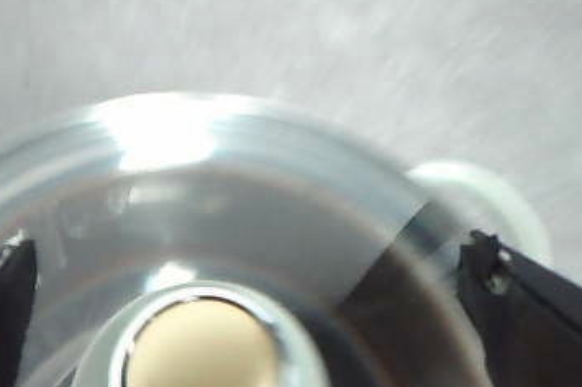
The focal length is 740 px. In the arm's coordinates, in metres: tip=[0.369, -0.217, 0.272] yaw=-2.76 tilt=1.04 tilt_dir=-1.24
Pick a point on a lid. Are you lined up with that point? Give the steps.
Lid: at (227, 222)
Spot straight below the gripper: (233, 382)
Error right in the picture ≈ 0.001 m
Error up in the picture ≈ 0.091 m
Picture right, in the arm's axes = (cos(yaw), sin(yaw)) = (cos(-2.76), sin(-2.76)) = (-0.928, -0.372)
Picture up, in the arm's axes = (-sin(yaw), cos(yaw)) = (0.372, -0.928)
Move = error right × picture right + error up × picture up = 0.001 × (-0.928, -0.372) + 0.091 × (0.372, -0.928) = (0.033, -0.085) m
New position = tip + move = (0.369, -0.217) + (0.033, -0.085) = (0.402, -0.302) m
Length of the move = √(0.033² + (-0.085)²) = 0.091 m
Lined up (within 0.02 m)? 0.091 ≥ 0.02, so no
